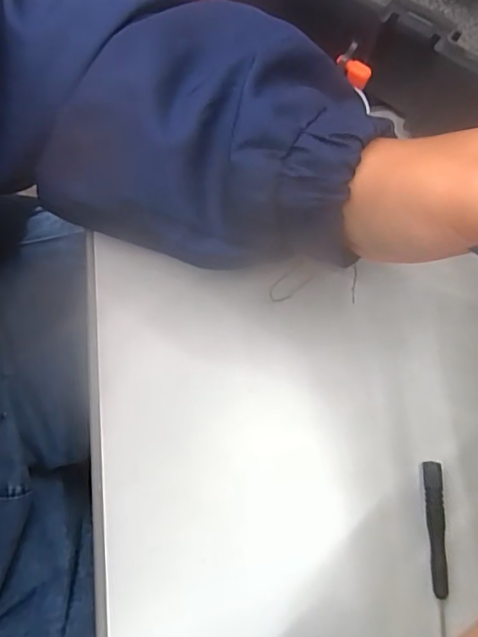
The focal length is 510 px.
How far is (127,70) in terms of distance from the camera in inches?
7.71

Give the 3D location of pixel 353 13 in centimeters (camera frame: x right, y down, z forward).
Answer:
(5.5, -14.8, 22.1)

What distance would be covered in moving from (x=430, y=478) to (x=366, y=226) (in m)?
0.130

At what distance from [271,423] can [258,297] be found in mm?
60

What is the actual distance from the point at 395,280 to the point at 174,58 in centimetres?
15.6

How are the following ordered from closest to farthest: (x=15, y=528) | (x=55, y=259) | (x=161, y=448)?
1. (x=161, y=448)
2. (x=15, y=528)
3. (x=55, y=259)

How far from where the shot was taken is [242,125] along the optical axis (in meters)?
0.187

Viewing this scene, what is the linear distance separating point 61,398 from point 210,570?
0.695ft

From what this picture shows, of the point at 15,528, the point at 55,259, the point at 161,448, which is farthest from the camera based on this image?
the point at 55,259

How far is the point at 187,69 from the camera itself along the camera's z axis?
0.200m

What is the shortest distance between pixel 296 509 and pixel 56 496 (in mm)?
243

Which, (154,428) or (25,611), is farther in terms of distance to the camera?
(25,611)

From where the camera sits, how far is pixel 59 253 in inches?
16.71

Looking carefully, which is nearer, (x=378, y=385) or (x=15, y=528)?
(x=378, y=385)

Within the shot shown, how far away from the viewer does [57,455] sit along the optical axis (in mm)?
417

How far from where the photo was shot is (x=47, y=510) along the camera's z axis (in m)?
0.412

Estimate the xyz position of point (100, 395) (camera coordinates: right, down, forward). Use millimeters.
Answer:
(-66, 32, 256)

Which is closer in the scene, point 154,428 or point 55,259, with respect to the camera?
point 154,428

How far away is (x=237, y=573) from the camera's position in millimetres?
246

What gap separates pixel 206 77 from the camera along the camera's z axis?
0.199 metres

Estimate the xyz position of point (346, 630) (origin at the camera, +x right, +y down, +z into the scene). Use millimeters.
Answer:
(44, 121, 239)

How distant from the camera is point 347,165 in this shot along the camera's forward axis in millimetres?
179

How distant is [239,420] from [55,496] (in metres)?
0.232
